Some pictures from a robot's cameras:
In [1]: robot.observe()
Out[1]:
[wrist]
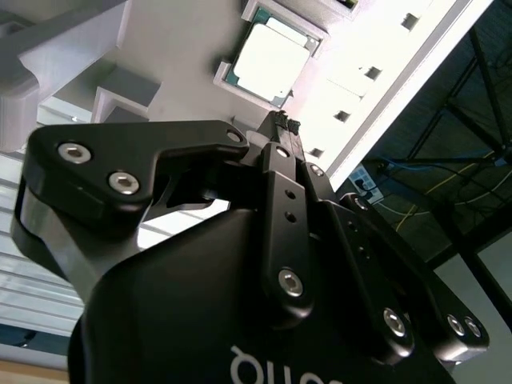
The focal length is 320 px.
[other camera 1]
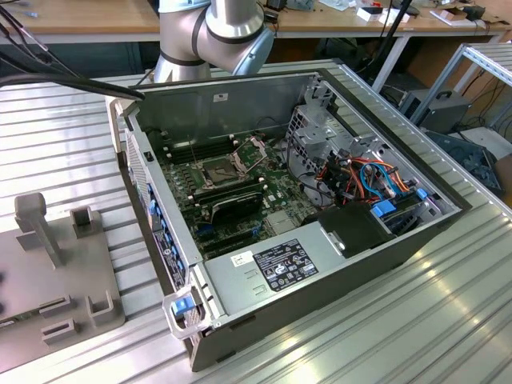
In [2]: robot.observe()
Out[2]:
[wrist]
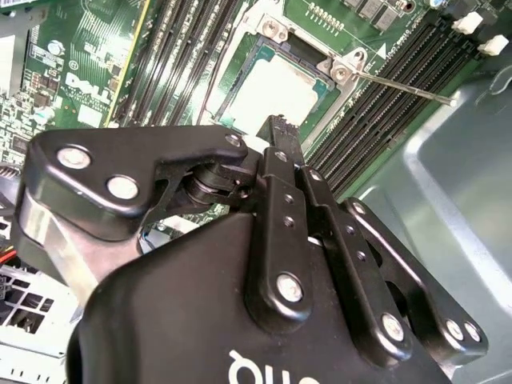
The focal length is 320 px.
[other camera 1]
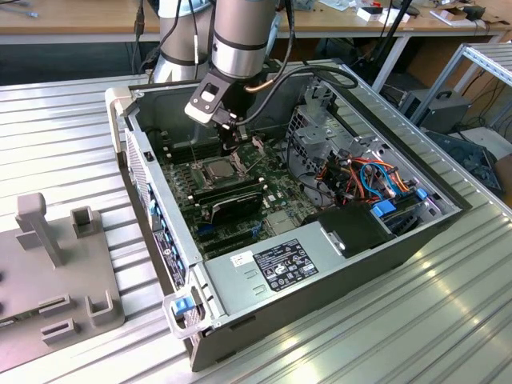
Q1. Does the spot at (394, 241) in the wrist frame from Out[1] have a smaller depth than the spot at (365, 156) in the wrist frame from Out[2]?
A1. Yes.

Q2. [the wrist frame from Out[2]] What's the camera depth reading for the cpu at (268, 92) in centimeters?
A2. 18.6

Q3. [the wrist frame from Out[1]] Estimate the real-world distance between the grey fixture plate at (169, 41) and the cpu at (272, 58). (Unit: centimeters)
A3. 7.3

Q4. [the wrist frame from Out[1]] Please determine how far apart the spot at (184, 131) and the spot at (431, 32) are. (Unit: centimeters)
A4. 21.1

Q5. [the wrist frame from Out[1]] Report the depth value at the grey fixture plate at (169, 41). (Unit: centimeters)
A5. 21.9

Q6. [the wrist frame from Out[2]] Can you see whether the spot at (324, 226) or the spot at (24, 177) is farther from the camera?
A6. spot at (324, 226)

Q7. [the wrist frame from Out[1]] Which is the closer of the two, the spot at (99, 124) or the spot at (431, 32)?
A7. spot at (99, 124)

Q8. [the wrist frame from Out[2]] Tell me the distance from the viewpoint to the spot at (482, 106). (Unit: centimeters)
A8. 17.7

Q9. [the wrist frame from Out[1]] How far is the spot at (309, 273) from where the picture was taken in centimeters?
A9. 7.6

